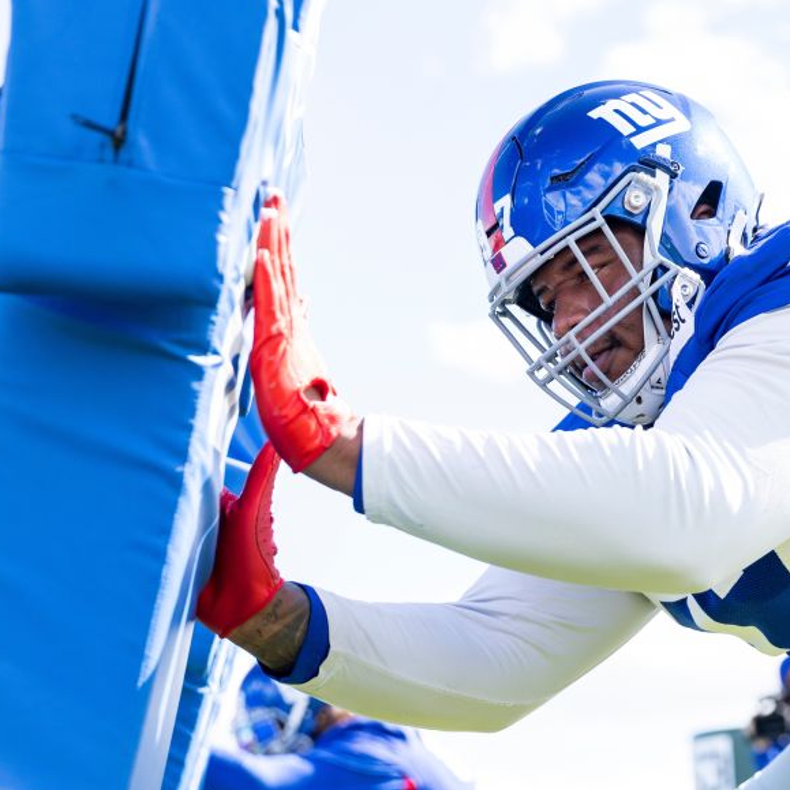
How much does the red glove near x=288, y=354 measure along its longest side? Measure in feet.
0.8
Report the point-to-point distance between the blue helmet in background near x=601, y=193 and the red glove near x=288, y=354. Measure in feet.
1.6
which is nearer, the blue helmet in background near x=601, y=193 or the red glove near x=288, y=354
red glove
I'm about to grab the blue helmet in background near x=601, y=193. How wide is it? Measure in feet.
0.9
